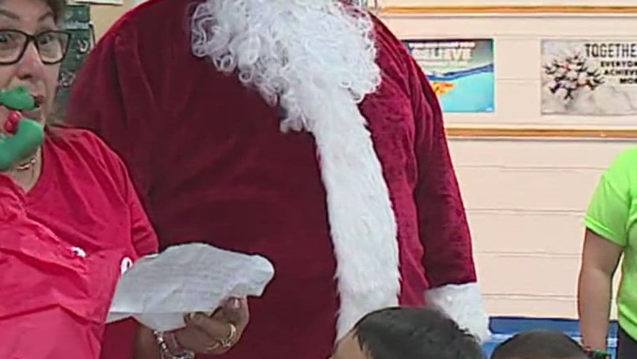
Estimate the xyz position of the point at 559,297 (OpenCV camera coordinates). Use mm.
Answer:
(1028, 501, 5102)

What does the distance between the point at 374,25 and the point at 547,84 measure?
118 inches

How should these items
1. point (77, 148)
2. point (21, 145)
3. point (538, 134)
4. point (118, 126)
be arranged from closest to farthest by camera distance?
point (21, 145)
point (77, 148)
point (118, 126)
point (538, 134)

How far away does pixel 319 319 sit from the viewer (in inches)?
75.6

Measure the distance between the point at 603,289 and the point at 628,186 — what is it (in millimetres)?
229

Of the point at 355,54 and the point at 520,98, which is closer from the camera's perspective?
the point at 355,54

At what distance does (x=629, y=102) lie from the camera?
196 inches

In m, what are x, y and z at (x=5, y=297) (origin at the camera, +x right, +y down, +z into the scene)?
(-0.30, 0.11, 1.14)

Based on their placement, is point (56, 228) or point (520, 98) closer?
point (56, 228)

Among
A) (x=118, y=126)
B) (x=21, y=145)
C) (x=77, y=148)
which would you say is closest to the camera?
(x=21, y=145)

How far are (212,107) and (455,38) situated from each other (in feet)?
10.6

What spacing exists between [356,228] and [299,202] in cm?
10

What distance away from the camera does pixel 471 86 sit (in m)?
5.05

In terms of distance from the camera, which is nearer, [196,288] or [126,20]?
[196,288]

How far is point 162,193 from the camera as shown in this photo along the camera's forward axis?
6.34 feet

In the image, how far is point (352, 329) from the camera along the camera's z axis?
1.51 m

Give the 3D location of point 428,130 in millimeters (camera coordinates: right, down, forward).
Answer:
(196, -87, 2120)

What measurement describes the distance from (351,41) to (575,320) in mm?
3296

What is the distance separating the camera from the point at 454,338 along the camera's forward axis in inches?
56.6

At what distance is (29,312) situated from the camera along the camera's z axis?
1133 millimetres

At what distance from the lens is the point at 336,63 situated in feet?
6.53

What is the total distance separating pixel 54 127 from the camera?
1438mm

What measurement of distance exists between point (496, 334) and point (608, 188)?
2547mm
